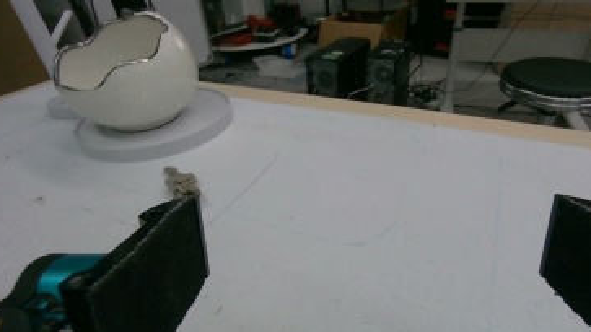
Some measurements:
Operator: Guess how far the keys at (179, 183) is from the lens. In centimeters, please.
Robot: The camera is 29.9 cm from the keys at (179, 183).
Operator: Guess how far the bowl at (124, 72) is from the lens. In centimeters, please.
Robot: The camera is 31.5 cm from the bowl at (124, 72).
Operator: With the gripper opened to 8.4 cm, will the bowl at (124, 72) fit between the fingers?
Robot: No
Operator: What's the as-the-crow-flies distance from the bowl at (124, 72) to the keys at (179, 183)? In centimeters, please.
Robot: 11.6 cm
